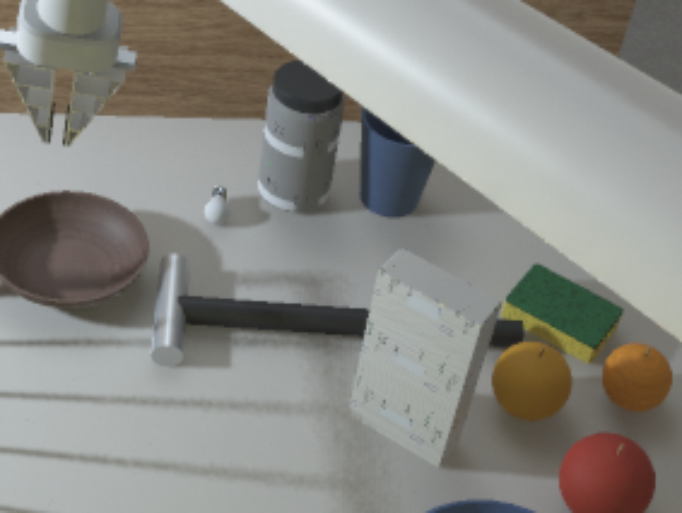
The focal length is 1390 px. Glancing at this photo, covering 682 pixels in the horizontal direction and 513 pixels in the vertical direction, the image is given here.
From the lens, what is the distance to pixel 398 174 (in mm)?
1304

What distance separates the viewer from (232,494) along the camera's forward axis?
1093 mm

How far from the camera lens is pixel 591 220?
47.2cm

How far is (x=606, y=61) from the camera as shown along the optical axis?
19.74 inches
